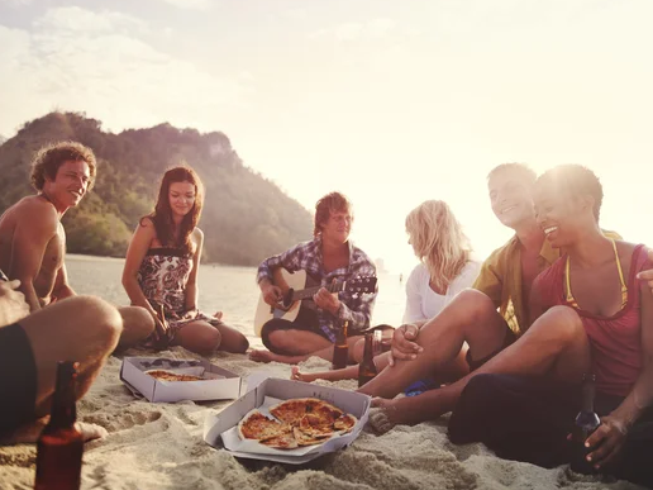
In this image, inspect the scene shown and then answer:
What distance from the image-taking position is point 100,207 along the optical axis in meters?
51.4

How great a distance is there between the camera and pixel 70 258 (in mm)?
30582

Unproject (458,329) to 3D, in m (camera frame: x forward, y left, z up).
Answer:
(3.17, -0.81, -0.52)

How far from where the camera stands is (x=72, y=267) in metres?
21.6

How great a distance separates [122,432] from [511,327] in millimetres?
2565

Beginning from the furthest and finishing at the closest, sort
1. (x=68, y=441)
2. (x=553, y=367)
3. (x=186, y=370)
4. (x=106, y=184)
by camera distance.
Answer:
(x=106, y=184) > (x=186, y=370) > (x=553, y=367) > (x=68, y=441)

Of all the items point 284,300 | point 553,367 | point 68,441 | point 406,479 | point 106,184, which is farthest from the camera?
point 106,184

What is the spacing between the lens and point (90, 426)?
97.1 inches

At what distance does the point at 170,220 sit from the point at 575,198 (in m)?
4.24

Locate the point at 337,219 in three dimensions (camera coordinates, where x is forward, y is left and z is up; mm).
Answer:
(5754, -120, 283)

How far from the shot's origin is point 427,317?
5162 millimetres

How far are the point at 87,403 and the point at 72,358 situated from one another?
1.62 meters

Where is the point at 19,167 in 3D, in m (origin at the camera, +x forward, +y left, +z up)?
(57.85, 34.60, 8.70)

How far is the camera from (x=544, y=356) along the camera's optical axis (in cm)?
270

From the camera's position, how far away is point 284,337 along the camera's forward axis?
5.80 m

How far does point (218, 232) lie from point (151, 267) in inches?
2605

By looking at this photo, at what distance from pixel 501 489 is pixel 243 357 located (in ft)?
13.2

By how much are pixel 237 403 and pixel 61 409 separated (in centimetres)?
109

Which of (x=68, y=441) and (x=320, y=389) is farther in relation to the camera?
(x=320, y=389)

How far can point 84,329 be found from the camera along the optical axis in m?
1.80

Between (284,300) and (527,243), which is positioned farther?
(284,300)

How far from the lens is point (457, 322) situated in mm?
3149

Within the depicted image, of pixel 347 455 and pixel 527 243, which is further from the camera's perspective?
pixel 527 243
